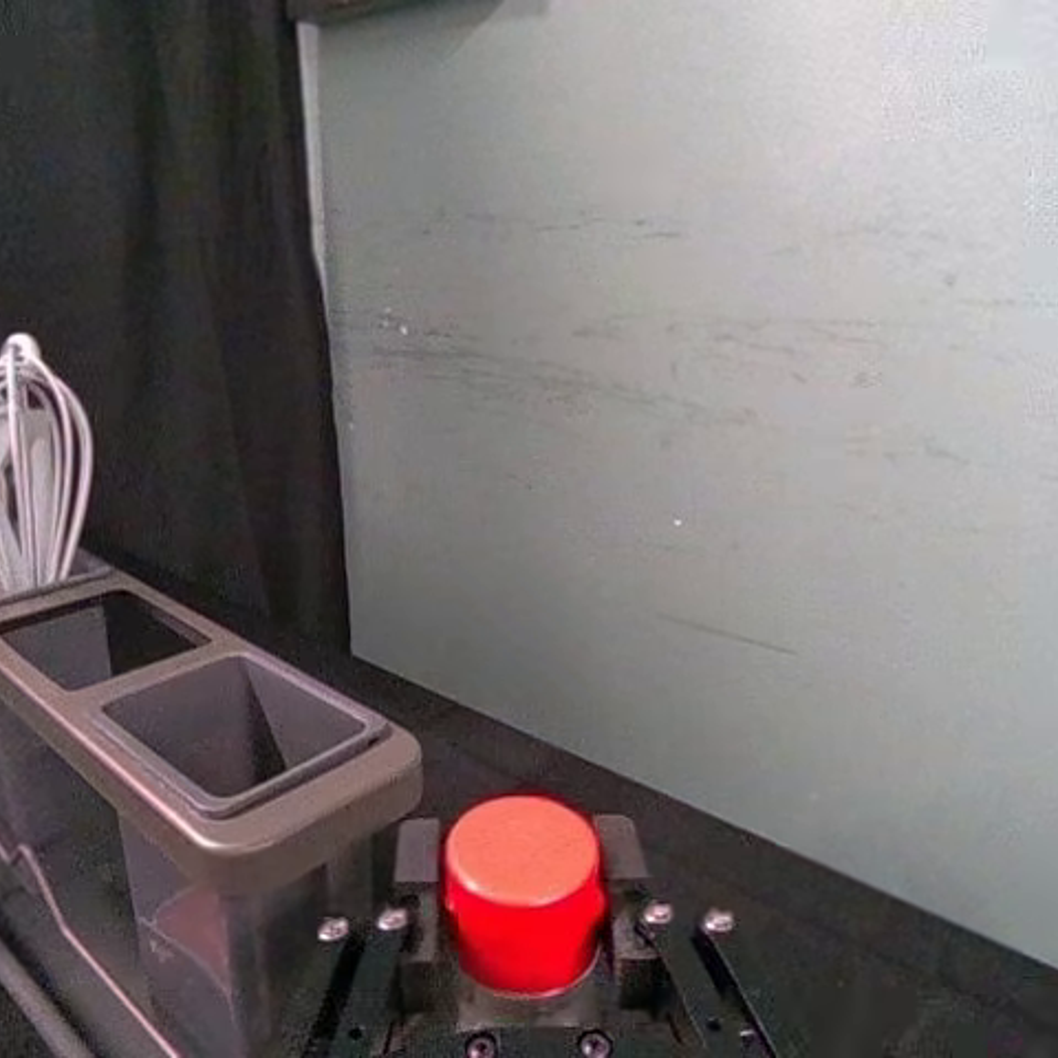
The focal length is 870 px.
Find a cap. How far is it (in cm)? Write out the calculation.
Pixel: (525, 898)
Edge pixels: (524, 796), (524, 992)
Size in pixels = 992 − 796 = 196 px
True size ≈ 3.0 cm
Depth = focal length × true size ÷ size in pixels = 870 × 3.0 ÷ 196 = 13.3 cm
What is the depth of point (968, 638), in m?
0.618
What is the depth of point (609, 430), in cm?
76.7
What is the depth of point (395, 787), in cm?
20.2
